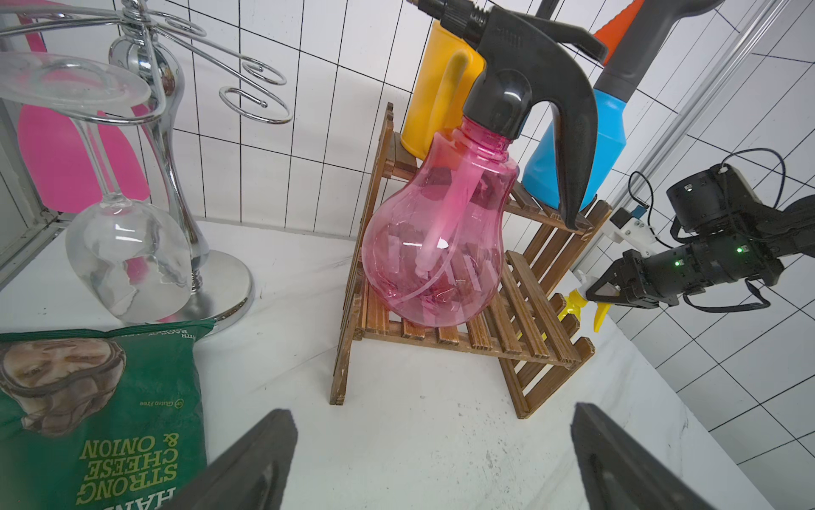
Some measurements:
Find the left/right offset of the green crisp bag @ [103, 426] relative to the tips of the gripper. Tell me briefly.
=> 10.2 inches left, approximately.
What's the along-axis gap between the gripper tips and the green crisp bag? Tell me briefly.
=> Approx. 3.4 inches.
